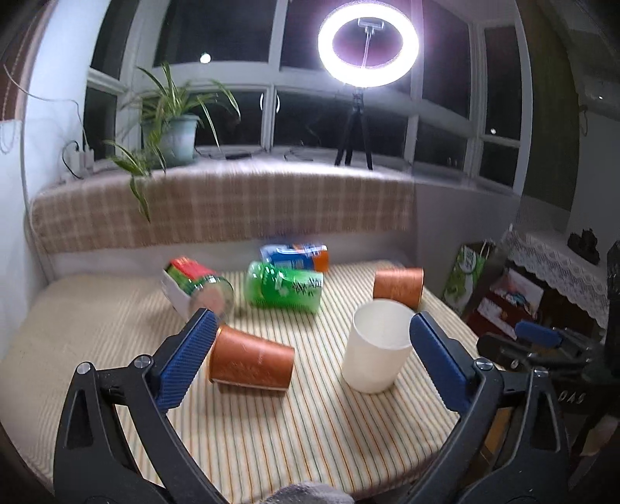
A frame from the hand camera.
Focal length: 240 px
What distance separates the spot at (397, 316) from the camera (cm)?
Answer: Looks like 25.7 cm.
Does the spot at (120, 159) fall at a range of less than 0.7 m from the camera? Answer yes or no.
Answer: yes
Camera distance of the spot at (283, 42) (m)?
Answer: 0.872 m from the camera.
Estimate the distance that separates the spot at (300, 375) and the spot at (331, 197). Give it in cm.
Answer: About 34.2 cm apart.
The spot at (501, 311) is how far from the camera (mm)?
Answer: Estimated at 510 mm.
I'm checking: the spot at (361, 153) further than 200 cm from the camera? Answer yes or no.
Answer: no
